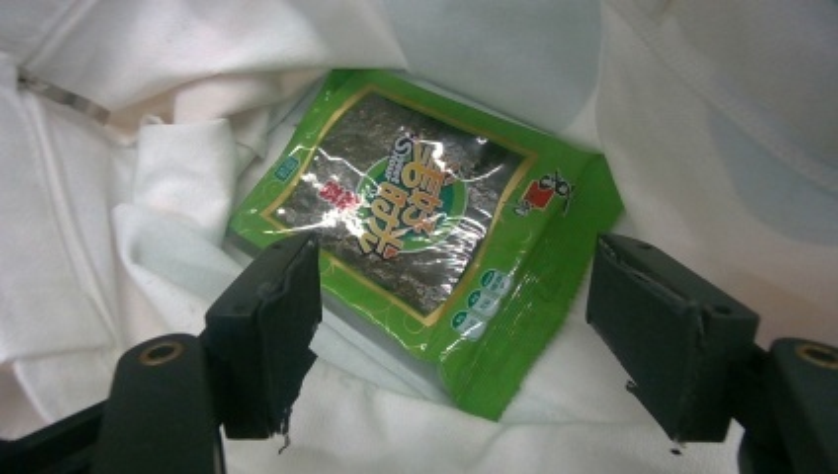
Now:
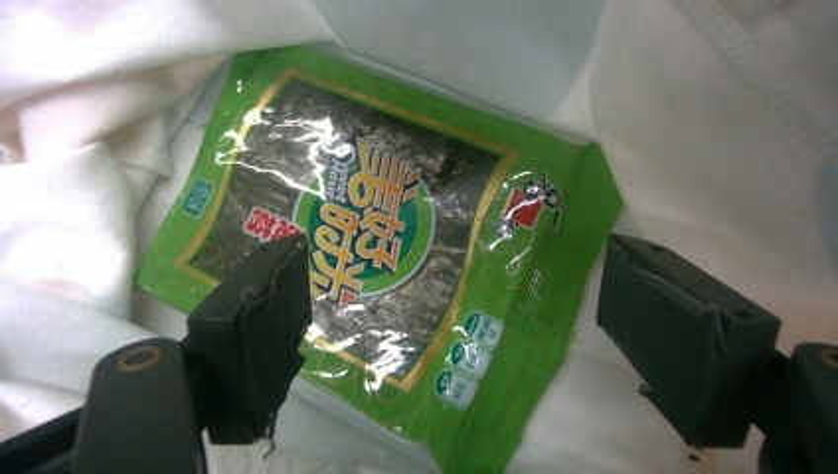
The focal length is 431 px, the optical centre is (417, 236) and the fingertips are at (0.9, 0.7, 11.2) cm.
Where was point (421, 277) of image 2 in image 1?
[451, 241]
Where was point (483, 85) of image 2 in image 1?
[515, 104]
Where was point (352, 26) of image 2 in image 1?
[421, 59]
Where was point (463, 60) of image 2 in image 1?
[500, 84]
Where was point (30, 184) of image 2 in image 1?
[175, 139]
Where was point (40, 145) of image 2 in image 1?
[186, 114]
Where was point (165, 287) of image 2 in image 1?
[249, 229]
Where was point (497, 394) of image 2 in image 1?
[502, 339]
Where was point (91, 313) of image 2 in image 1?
[197, 236]
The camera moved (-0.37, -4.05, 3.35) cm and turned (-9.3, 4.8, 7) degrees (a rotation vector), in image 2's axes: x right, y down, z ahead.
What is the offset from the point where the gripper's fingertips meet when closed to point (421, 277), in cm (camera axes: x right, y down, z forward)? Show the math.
In image 1: (451, 241)
Lens distortion: small
Without the rotation = (451, 241) rotated by (9.3, -4.8, -7) degrees = (411, 169)
Shift in y = 169 − 277 = -108 px
Pixels from centre = 169 − 236 = -67 px
Depth = (focal length × move down − pixels from centre × move ahead) ÷ shift = (431 × (-4.05) − (-67) × 3.35) ÷ (-108) = (-1745.55 − (-224.45)) ÷ (-108) = -1521.1 ÷ (-108) = 14.1 cm
Right of the camera = (x − centre x) × depth ÷ focal length = (421 − 417) × 14.1 ÷ 431 = 0.1 cm
Down from the camera = (y − centre y) × depth ÷ focal length = (277 − 236) × 14.1 ÷ 431 = 1.3 cm
Offset = (right, down, depth) − fingertips = (0.1, 1.3, 14.1) − (0.9, 0.7, 11.2) = (-0.8, 0.6, 2.9) cm
Between the fingers? no
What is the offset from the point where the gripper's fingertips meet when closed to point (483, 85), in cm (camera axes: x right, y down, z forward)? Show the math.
In image 1: (515, 104)
Lens distortion: small
Without the rotation = (515, 104) rotated by (9.3, -4.8, -7) degrees = (461, 16)
Shift in y = 16 − 85 = -69 px
Pixels from centre = 16 − 236 = -220 px
Depth = (focal length × move down − pixels from centre × move ahead) ÷ shift = (431 × (-4.05) − (-220) × 3.35) ÷ (-69) = (-1745.55 − (-737)) ÷ (-69) = -1008.55 ÷ (-69) = 14.6 cm
Right of the camera = (x − centre x) × depth ÷ focal length = (483 − 417) × 14.6 ÷ 431 = 2.2 cm
Down from the camera = (y − centre y) × depth ÷ focal length = (85 − 236) × 14.6 ÷ 431 = -5.1 cm
Offset = (right, down, depth) − fingertips = (2.2, -5.1, 14.6) − (0.9, 0.7, 11.2) = (1.3, -5.8, 3.4) cm
Between the fingers? no
